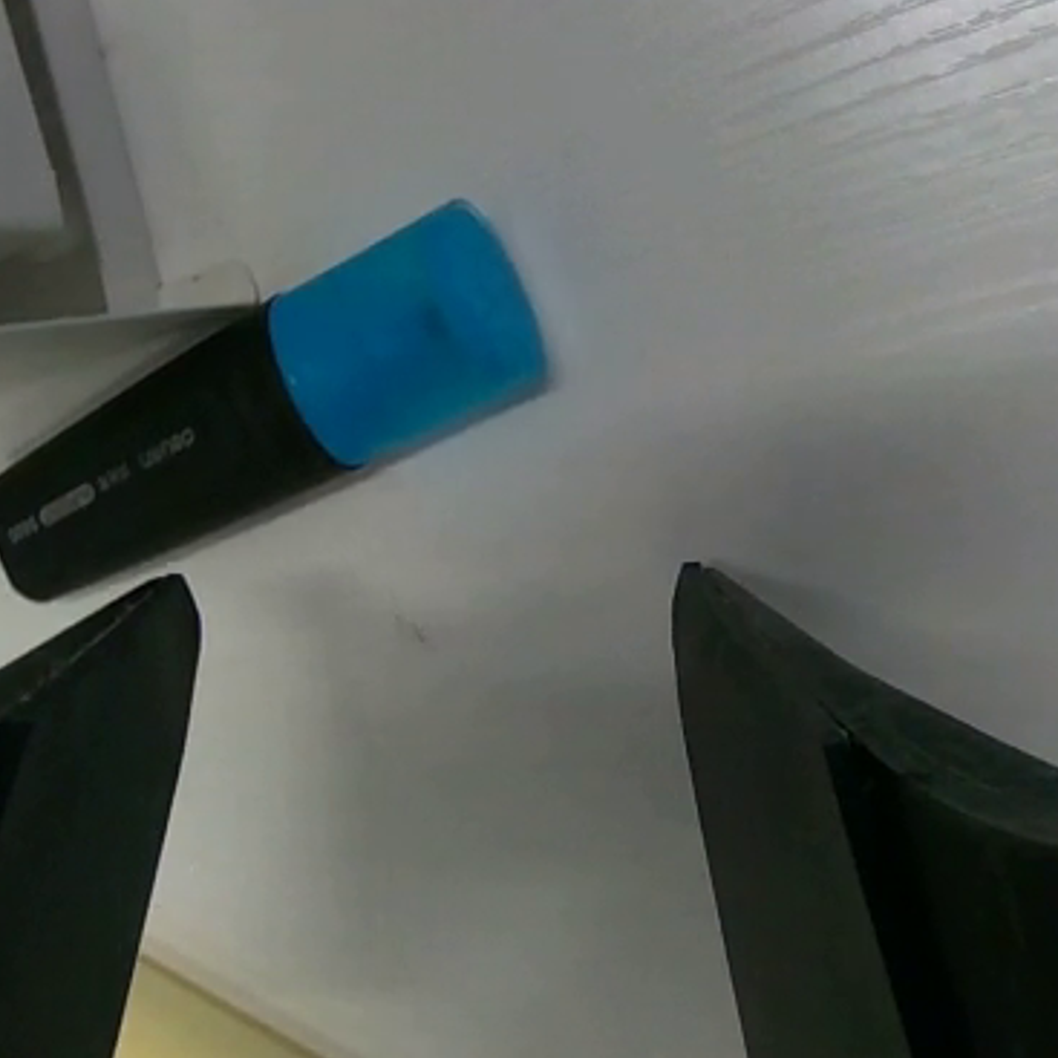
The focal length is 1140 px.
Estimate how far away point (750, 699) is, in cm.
10.9
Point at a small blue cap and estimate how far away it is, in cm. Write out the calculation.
Location: (413, 338)
Opposite edges: (291, 397), (521, 282)
Span in the image = sqrt((521 - 291)^2 + (397 - 282)^2) = 257 px
True span: about 3.5 cm
Depth = focal length * true span / span in the image = 1140 * 3.5 / 257 = 15.5 cm
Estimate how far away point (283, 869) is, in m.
0.20
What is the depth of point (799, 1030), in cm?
9.5
